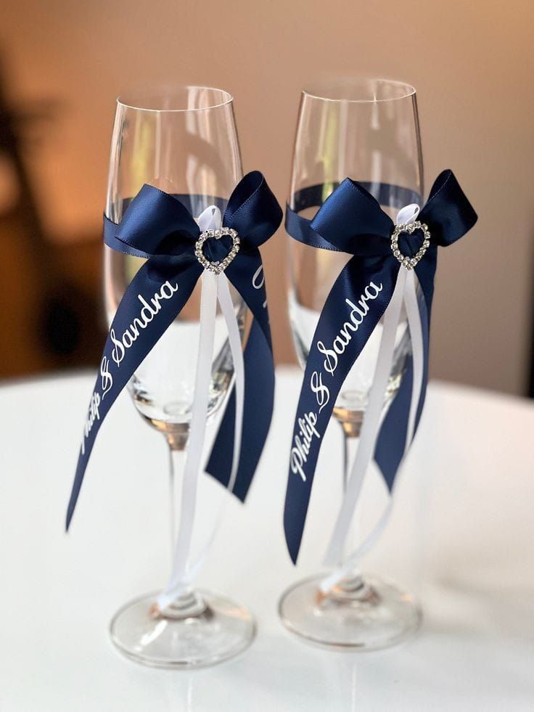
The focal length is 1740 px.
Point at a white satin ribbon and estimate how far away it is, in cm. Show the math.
Pixel: (200, 420)
Edges: (186, 591), (218, 208)
Size in pixels = √((218 − 186)² + (591 − 208)²) = 384 px
Actual size ≈ 14.8 cm
Distance from the camera = focal length × actual size ÷ size in pixels = 1740 × 14.8 ÷ 384 = 67.1 cm
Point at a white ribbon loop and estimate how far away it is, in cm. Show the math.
Pixel: (374, 418)
Edges: (325, 592), (418, 206)
Size in pixels = √((418 − 325)² + (592 − 206)²) = 397 px
Actual size ≈ 15.5 cm
Distance from the camera = focal length × actual size ÷ size in pixels = 1740 × 15.5 ÷ 397 = 67.9 cm
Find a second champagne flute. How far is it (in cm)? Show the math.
Pixel: (392, 178)
Edges: (344, 644), (353, 78)
Size in pixels = √((353 − 344)² + (644 − 78)²) = 566 px
Actual size ≈ 22.8 cm
Distance from the camera = focal length × actual size ÷ size in pixels = 1740 × 22.8 ÷ 566 = 70.1 cm
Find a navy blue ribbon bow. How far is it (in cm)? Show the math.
Pixel: (362, 289)
Edges: (295, 559), (394, 188)
Size in pixels = √((394 − 295)² + (559 − 188)²) = 384 px
Actual size ≈ 14.7 cm
Distance from the camera = focal length × actual size ÷ size in pixels = 1740 × 14.7 ÷ 384 = 66.6 cm
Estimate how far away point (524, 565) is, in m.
0.760
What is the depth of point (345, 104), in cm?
69.0
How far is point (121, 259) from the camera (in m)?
0.676
